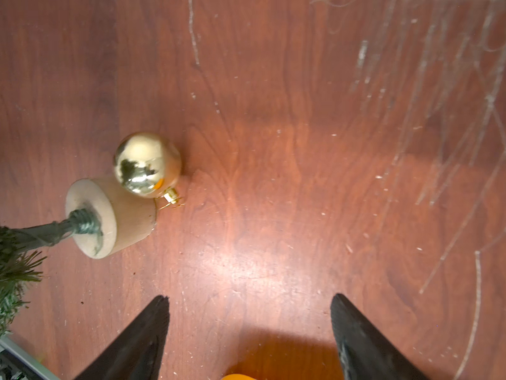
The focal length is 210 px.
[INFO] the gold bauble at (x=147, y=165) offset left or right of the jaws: 9 centimetres left
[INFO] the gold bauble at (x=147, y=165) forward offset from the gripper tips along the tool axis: 10 centimetres
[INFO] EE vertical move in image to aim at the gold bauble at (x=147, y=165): up
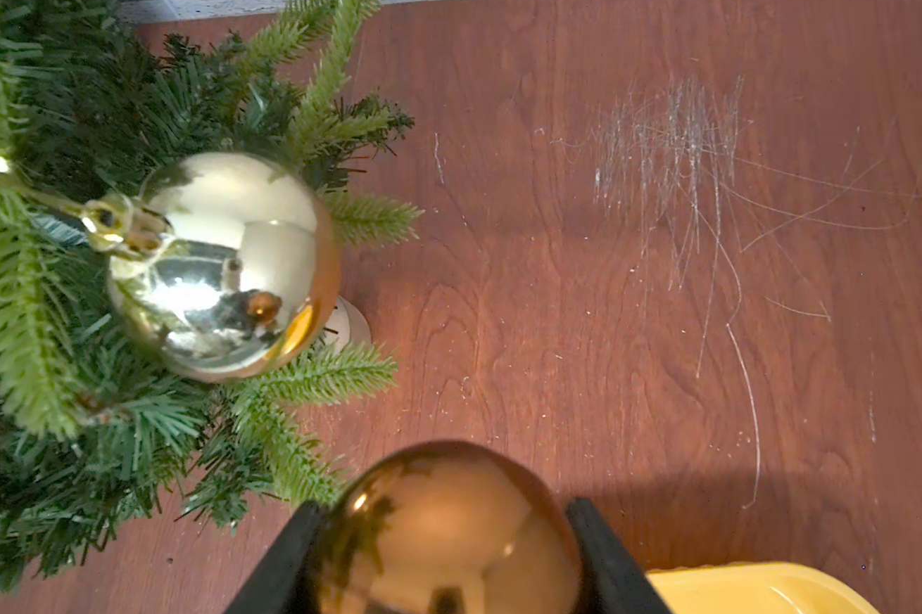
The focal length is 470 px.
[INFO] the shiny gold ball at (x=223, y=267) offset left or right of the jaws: 5 centimetres left
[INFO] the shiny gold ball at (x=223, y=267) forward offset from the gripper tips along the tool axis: 3 centimetres
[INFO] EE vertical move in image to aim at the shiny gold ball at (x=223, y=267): up
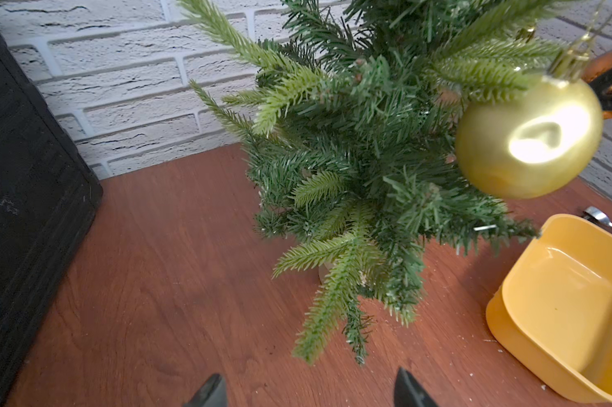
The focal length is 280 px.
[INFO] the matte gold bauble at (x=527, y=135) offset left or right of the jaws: 9 centimetres right
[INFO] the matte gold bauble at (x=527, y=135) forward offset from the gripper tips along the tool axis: 6 centimetres
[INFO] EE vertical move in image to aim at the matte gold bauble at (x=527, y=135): up
